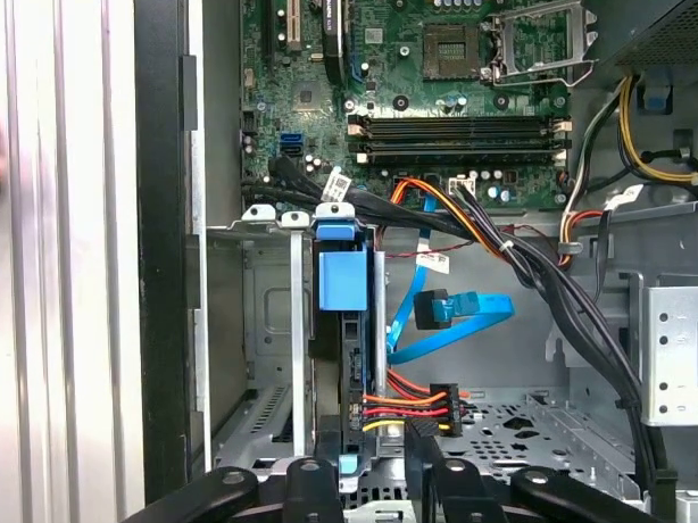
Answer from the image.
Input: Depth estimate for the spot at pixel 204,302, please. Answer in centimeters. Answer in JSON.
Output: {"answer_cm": 19.2}
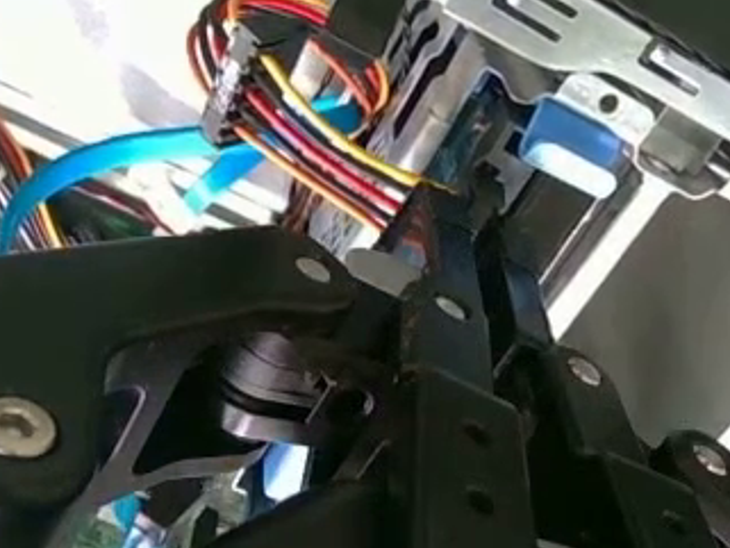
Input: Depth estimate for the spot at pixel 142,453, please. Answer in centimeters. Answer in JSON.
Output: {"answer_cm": 10.1}
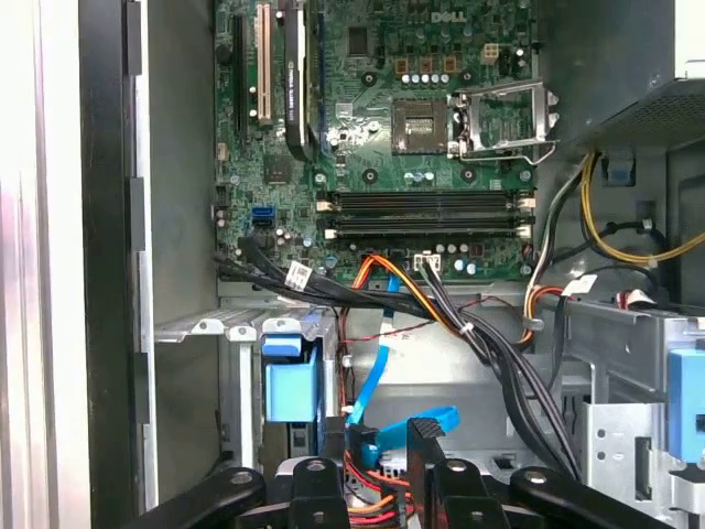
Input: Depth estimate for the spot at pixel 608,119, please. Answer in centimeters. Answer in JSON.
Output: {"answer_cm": 24.5}
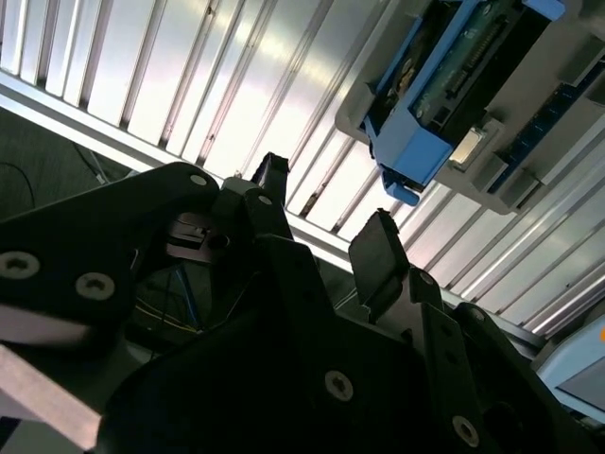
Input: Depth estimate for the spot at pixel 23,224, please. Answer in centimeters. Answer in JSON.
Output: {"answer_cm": 6.7}
